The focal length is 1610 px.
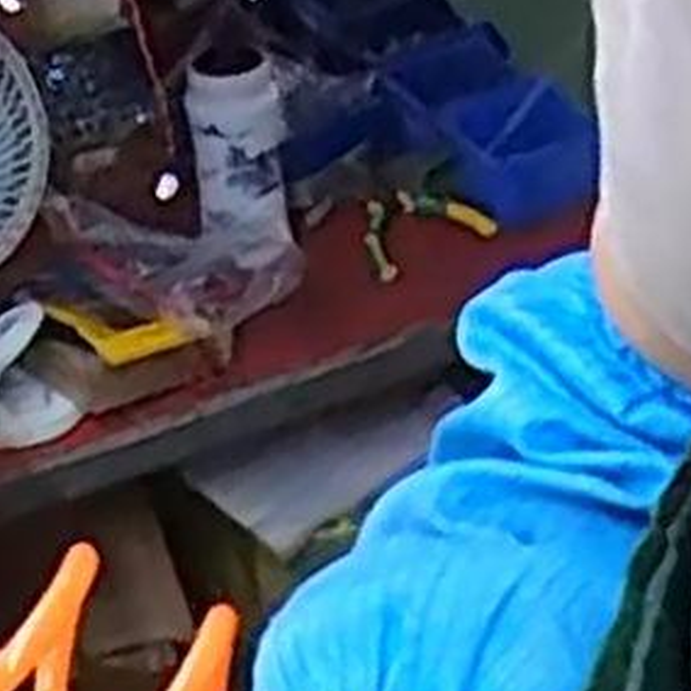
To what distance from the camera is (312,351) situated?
1282 mm

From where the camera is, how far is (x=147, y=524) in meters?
1.239

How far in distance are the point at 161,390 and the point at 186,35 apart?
0.470m

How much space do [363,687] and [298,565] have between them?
0.989 meters

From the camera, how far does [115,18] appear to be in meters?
1.503

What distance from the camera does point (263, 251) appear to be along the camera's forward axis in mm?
1212

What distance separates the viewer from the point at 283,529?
133.6 cm

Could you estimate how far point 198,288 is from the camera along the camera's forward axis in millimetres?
1159

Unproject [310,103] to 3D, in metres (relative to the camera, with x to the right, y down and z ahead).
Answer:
(-0.031, -0.212, 1.408)

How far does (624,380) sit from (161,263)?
0.813 meters

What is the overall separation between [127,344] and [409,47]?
47.9cm

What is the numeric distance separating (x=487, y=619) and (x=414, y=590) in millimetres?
18

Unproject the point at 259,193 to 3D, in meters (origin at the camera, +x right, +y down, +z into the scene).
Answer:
(-0.069, -0.121, 1.276)

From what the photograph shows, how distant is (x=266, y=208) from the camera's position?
1279mm

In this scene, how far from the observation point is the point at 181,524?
128.1 centimetres

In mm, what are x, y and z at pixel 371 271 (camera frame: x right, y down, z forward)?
(21, -62, 1337)

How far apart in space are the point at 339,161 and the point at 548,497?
3.344 ft

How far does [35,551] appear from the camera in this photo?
1.190 m
